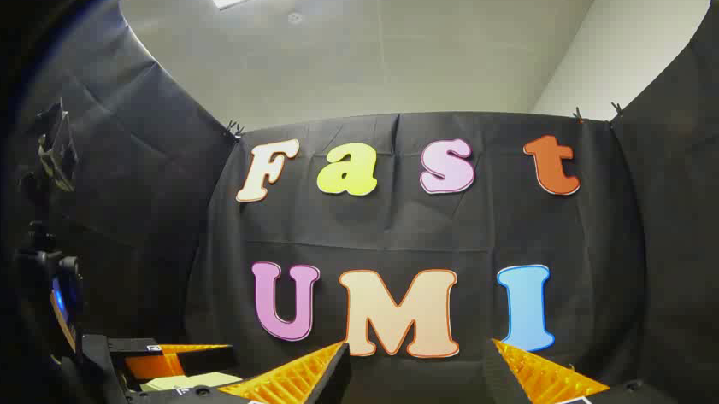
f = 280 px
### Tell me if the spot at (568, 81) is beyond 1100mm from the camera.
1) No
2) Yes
2

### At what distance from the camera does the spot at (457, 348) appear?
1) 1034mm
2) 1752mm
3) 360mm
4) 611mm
4

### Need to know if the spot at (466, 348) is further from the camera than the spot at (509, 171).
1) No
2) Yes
1

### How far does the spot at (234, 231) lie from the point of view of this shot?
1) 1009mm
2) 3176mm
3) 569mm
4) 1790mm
1

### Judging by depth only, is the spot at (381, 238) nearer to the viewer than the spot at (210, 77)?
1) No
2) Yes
2

